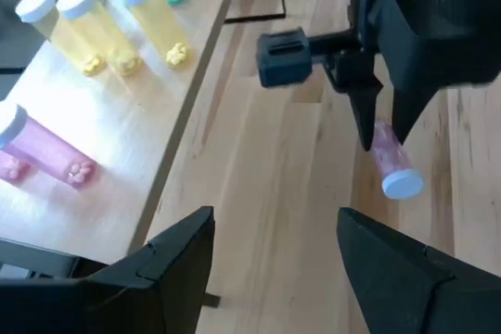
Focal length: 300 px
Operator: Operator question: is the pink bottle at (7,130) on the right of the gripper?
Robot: No.
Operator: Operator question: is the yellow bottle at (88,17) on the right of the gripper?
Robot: No.
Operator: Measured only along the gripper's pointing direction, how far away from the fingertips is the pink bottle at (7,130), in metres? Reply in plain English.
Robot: For the fingertips to be even with the pink bottle at (7,130), the arm must advance 0.051 metres.
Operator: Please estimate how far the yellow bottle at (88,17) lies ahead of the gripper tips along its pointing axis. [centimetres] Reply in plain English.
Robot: Looking down the gripper's axis, the fingertips are behind the yellow bottle at (88,17) by 12.6 centimetres.
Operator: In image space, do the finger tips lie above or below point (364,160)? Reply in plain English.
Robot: In the picture, the finger tips are below point (364,160).
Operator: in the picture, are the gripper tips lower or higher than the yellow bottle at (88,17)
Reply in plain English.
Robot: In the picture, the gripper tips appear lower than the yellow bottle at (88,17).
